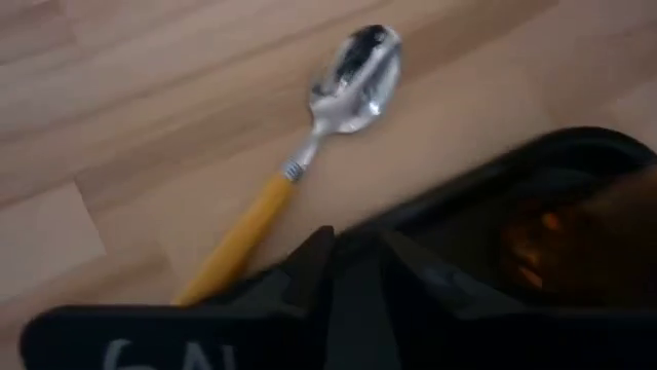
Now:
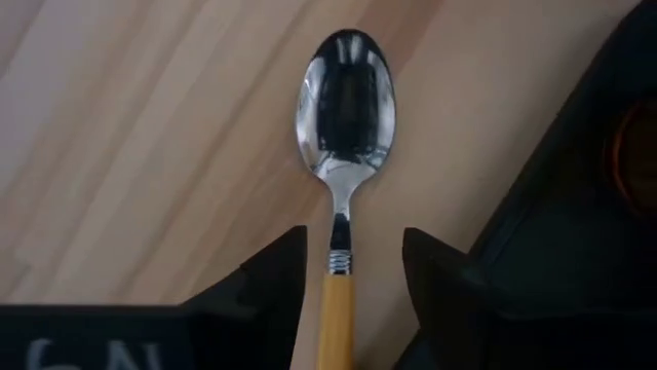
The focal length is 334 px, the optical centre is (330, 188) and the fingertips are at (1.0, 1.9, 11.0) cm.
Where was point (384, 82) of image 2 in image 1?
[394, 74]
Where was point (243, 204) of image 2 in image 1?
[249, 97]
